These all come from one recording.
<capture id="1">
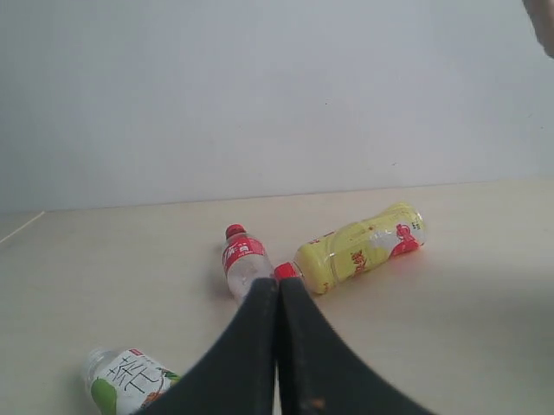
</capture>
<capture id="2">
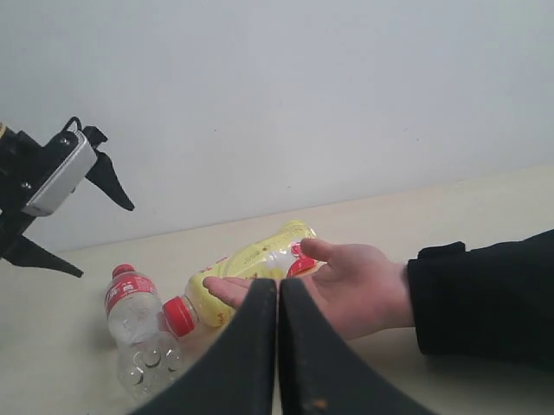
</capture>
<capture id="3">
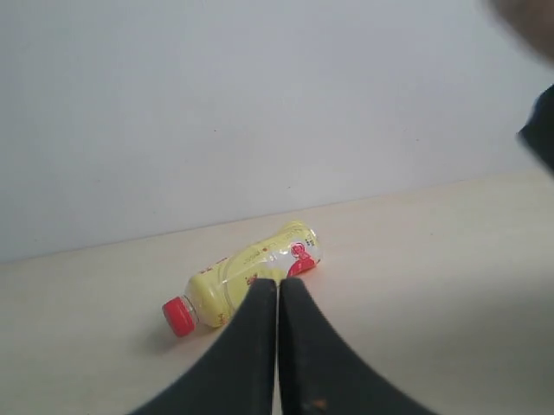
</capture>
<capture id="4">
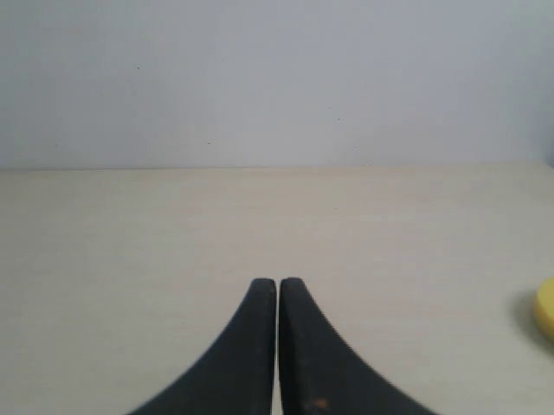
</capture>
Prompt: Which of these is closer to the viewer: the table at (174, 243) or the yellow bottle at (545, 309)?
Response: yellow bottle

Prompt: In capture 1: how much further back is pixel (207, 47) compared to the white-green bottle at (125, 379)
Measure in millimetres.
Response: 303

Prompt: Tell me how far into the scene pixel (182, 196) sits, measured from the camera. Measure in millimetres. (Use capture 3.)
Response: 712

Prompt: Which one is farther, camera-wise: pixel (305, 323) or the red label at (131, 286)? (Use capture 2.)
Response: red label at (131, 286)

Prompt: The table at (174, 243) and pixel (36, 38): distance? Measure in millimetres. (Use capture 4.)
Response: 353

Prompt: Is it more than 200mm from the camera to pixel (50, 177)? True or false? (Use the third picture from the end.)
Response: True

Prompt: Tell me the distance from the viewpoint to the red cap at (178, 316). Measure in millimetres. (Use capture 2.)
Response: 460

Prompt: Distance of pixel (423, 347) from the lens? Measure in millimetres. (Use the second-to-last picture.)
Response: 376

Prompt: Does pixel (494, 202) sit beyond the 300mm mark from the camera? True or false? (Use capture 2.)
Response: True

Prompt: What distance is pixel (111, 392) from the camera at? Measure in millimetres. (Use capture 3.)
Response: 422

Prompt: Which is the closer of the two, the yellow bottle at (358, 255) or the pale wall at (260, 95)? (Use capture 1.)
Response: yellow bottle

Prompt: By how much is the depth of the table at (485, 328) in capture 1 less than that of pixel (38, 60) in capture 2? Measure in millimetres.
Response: 234

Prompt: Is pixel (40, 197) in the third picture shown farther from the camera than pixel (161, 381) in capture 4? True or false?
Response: True

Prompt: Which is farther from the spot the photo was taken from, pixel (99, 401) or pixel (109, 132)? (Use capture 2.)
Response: pixel (109, 132)

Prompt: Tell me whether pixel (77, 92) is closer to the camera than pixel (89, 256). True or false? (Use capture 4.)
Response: False

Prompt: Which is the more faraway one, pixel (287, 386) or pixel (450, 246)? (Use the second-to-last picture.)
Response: pixel (450, 246)

